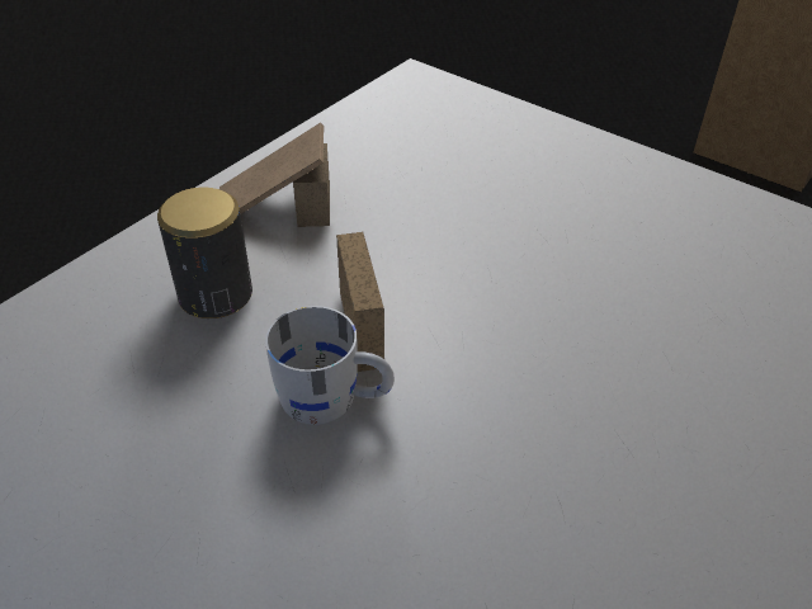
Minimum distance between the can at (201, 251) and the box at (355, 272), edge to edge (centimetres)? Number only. 8.8
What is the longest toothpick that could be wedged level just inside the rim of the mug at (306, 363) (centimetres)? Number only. 7.2
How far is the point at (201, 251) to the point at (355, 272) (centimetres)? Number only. 14.1
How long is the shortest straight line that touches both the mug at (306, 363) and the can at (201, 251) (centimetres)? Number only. 9.7
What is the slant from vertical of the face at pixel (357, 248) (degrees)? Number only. 90
